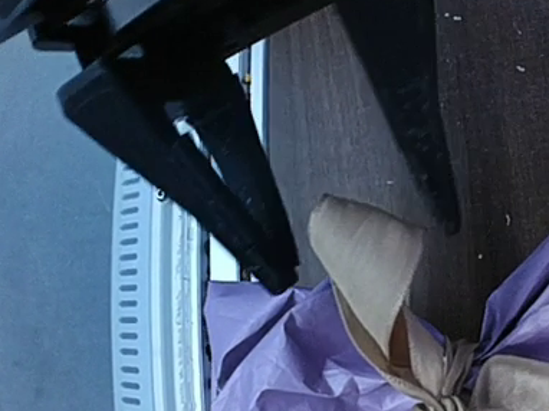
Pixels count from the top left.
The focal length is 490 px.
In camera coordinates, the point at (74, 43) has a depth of 4.5 inches.
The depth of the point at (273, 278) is 5.2 inches.
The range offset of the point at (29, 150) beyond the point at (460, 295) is 7.8 inches.
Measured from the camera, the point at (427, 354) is 4.3 inches away.
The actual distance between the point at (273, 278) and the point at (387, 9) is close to 3.0 inches.
